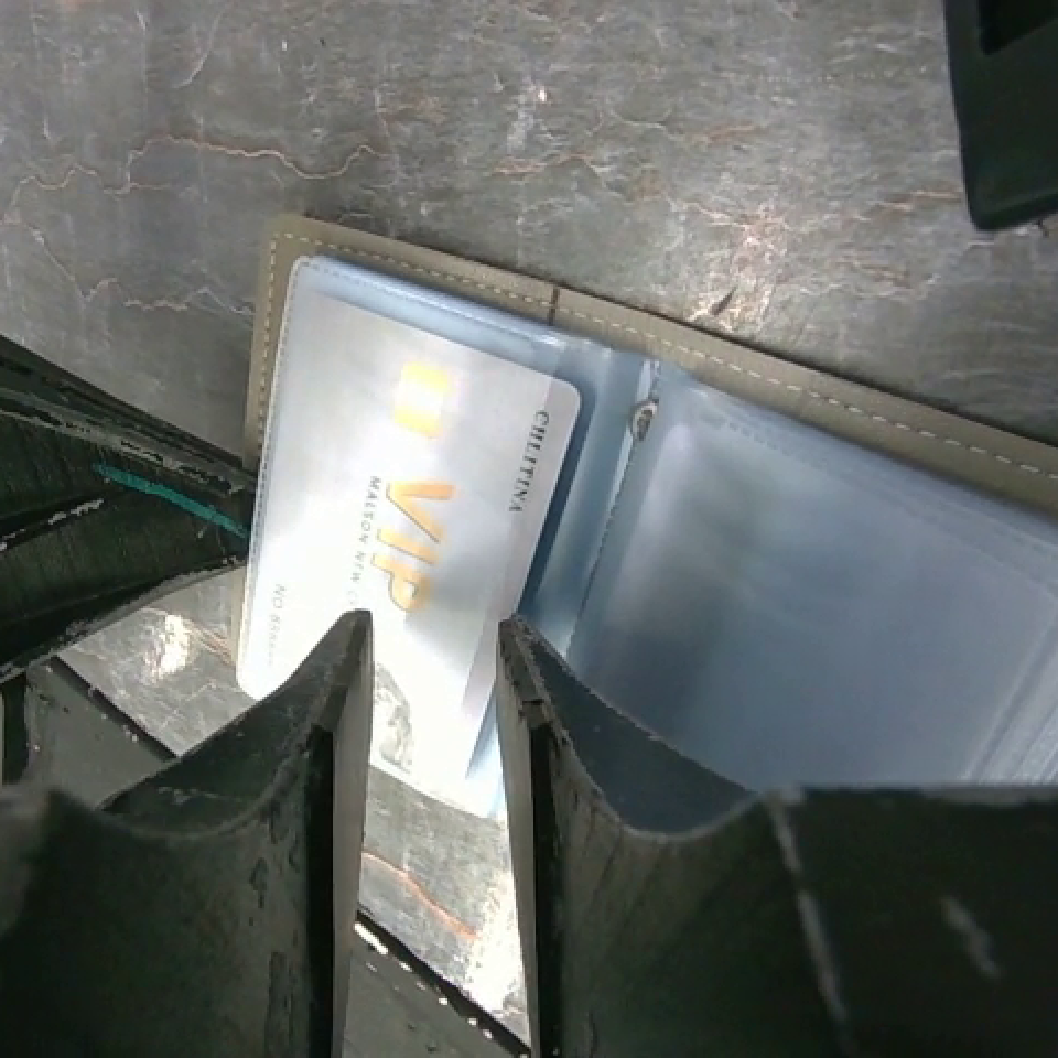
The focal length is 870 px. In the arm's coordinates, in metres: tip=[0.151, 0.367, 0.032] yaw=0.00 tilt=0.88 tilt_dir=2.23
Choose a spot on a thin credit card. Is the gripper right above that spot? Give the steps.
Thin credit card: pixel (415, 446)
Where the gripper would land: (453, 623)
Error right in the image ≈ -0.006 m
Error up in the image ≈ 0.031 m
Image right, in the arm's axes = (cos(yaw), sin(yaw)) = (cos(0.00), sin(0.00)) = (1.000, 0.000)
Image up, in the arm's axes = (-sin(yaw), cos(yaw)) = (0.000, 1.000)
Move = error right × image right + error up × image up = -0.006 × (1.000, 0.000) + 0.031 × (0.000, 1.000) = (-0.006, 0.031) m
New position = tip + move = (0.151, 0.367) + (-0.006, 0.031) = (0.145, 0.398) m
Length of the move = √((-0.006)² + 0.031²) = 0.032 m
Lined up (within 0.02 m)? 0.032 ≥ 0.02, so no
